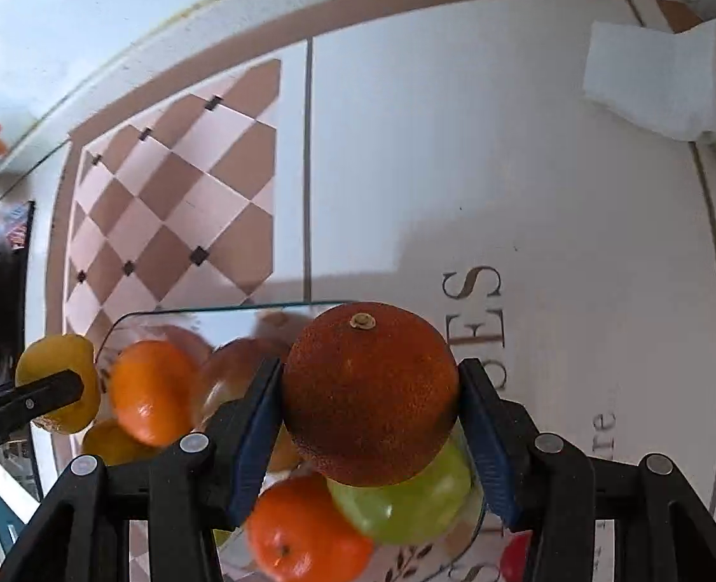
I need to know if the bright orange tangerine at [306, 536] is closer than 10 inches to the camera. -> yes
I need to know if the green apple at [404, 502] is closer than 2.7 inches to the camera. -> no
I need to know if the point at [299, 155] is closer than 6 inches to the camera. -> no
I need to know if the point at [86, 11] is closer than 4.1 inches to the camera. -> no
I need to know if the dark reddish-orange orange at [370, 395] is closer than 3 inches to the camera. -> no
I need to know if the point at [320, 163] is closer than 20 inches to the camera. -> yes
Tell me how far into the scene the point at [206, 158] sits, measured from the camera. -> ~10.0 inches
